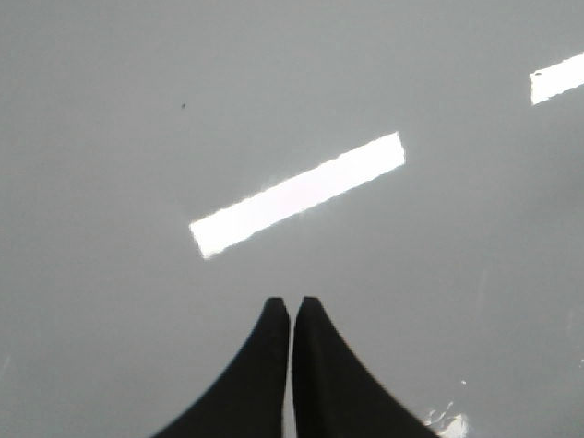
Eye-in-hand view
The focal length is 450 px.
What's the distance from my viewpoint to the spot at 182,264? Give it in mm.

266 millimeters

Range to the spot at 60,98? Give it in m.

0.315 meters

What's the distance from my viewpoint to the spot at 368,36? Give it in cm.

35.4 centimeters

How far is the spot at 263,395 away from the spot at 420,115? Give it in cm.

28.9 centimeters

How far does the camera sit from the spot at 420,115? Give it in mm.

326 millimeters

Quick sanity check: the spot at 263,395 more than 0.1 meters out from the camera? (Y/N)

N

